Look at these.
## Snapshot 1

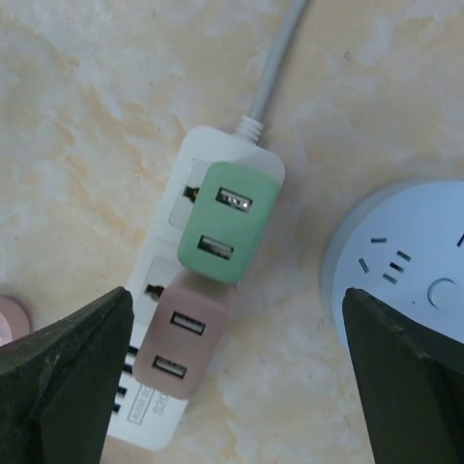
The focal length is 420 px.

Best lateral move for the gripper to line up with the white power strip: left.
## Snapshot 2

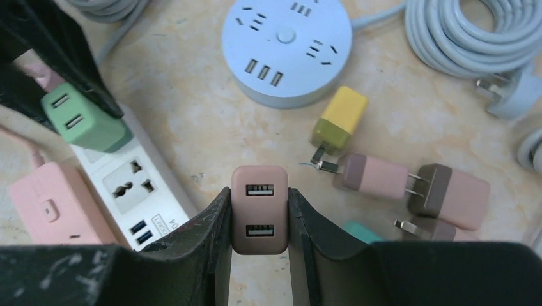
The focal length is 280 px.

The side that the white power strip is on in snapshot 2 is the left.
